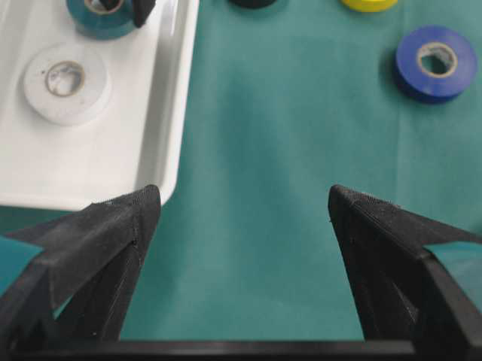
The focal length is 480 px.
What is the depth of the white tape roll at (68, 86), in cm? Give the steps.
Physical size ≈ 7.9 cm
Edges: (24, 84), (111, 84)
Apparent size = 111 - 24 = 87 px
Depth = focal length × physical size / apparent size = 480 × 7.9 / 87 = 43.6 cm
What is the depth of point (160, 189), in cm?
38.9
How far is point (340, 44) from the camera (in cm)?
47.6
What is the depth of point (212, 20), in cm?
48.3
